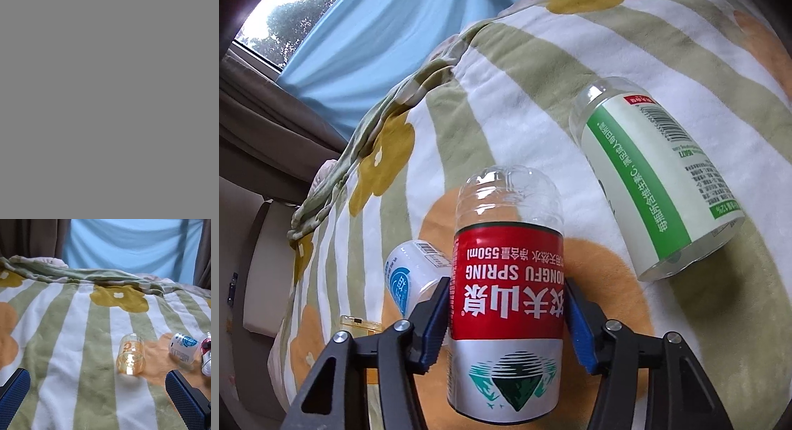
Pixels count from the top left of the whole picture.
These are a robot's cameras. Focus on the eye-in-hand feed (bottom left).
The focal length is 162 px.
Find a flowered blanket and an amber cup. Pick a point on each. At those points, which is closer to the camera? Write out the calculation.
Flowered blanket: pixel (72, 347), depth: about 38.2 cm
Amber cup: pixel (130, 354), depth: about 31.4 cm
Depths: 31.4 < 38.2
Closer: amber cup
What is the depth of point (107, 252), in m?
1.127
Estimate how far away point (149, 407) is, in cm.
24.9
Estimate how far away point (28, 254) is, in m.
0.931
